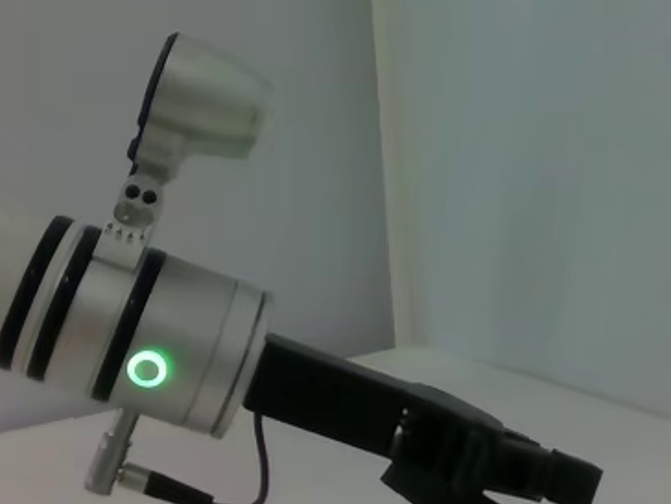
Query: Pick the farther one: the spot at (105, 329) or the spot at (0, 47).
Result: the spot at (0, 47)
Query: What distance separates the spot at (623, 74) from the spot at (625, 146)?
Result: 4.7 centimetres
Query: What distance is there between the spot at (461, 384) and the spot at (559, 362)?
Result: 7.9 centimetres
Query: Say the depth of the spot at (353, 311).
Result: 97.1 centimetres
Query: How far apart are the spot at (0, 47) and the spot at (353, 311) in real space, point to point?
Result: 35.8 centimetres
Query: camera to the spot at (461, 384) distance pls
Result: 84.7 centimetres
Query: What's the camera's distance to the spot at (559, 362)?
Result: 81.3 centimetres
